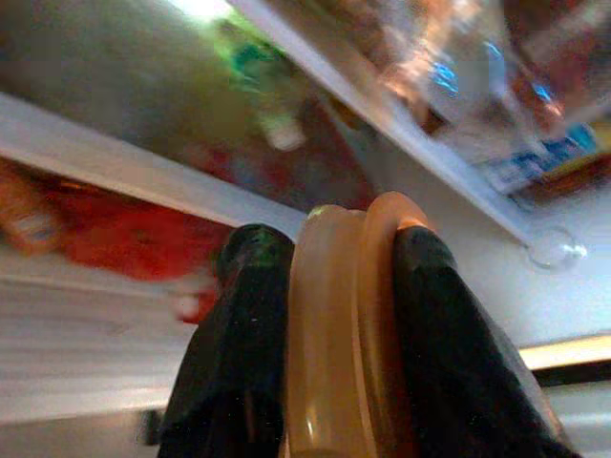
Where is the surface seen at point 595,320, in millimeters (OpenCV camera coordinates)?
(301, 99, 407)

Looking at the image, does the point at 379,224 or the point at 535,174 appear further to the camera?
the point at 535,174

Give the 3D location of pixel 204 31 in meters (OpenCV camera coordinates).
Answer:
(-0.112, -0.205, 0.402)

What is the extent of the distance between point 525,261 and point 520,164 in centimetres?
17.7

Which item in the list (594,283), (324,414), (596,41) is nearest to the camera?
(324,414)

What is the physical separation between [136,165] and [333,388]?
0.232 meters

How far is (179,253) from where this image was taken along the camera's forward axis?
0.404m

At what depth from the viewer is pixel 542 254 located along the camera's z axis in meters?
0.441

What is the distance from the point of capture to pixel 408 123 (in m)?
0.215

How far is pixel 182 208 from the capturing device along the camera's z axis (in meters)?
0.275

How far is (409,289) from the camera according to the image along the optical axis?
0.238 ft

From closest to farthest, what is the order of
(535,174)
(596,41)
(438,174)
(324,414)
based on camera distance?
(324,414)
(596,41)
(438,174)
(535,174)

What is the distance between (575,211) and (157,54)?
46.4 centimetres

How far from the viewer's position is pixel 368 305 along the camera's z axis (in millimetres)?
72

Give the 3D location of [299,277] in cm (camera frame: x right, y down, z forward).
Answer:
(-0.2, 1.0, 7.8)

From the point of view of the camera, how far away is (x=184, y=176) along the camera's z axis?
0.914 ft

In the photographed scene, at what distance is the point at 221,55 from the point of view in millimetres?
406

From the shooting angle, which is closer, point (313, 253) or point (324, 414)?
point (324, 414)

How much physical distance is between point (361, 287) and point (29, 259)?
0.394m

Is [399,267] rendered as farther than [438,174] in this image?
No

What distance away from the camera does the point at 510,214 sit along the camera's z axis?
0.392m

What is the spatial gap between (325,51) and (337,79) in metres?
0.014
